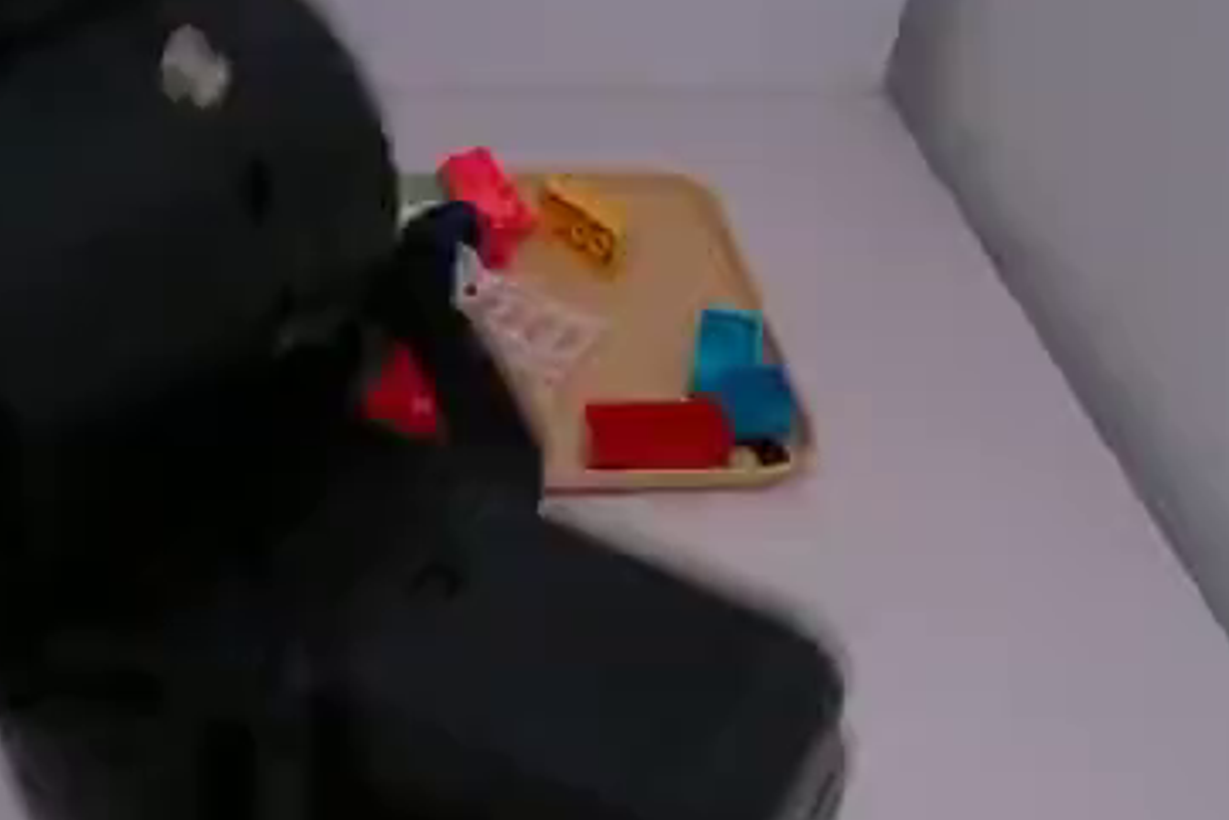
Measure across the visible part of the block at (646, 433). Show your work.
Physical size ≈ 6.6 cm
Endpoints: (587, 433), (730, 433)
Size in pixels = 730 - 587 = 143 px
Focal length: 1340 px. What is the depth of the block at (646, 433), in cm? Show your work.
Distance = focal length × physical size / size in pixels = 1340 × 6.6 / 143 = 61.8 cm
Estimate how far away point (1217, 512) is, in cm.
61.2
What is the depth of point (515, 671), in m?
0.14
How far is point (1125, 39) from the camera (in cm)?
66.9
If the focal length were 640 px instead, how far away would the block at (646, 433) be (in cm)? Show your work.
Distance = focal length × physical size / size in pixels = 640 × 6.6 / 143 = 29.5 cm
